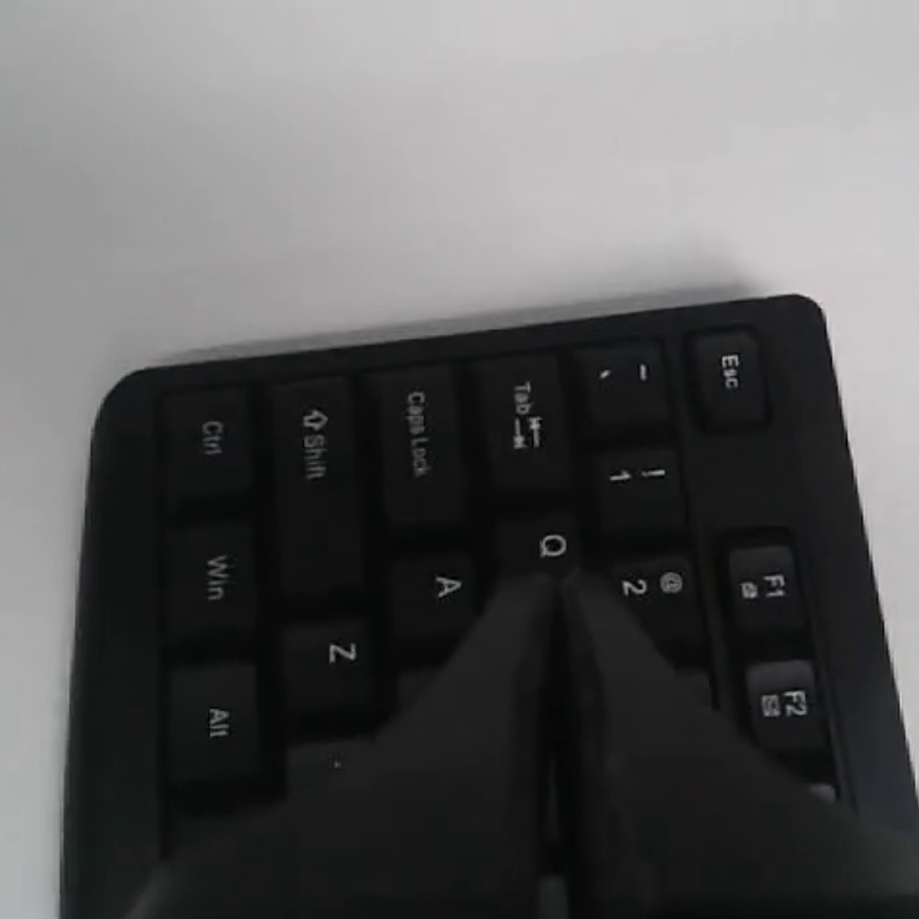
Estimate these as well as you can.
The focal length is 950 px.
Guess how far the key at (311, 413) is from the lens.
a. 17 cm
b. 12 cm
a
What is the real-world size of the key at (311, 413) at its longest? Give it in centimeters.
4 cm
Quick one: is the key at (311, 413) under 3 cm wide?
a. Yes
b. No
a
